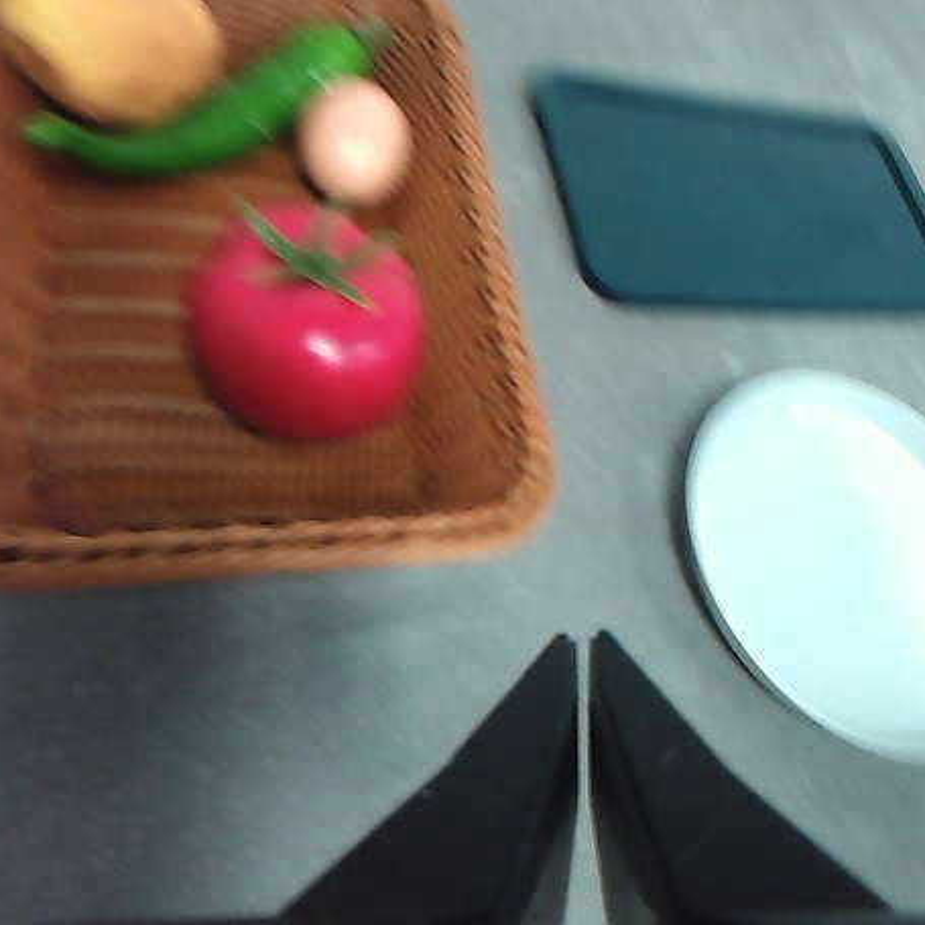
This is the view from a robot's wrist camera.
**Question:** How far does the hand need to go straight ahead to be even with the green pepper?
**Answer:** roughly 11.7 inches

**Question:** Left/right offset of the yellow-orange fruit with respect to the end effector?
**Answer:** 6.7 inches to the left

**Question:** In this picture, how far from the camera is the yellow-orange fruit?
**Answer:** roughly 12.8 inches

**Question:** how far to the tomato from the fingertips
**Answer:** roughly 8.0 inches

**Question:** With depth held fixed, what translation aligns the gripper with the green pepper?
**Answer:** 5.8 inches to the left, 2.4 inches up

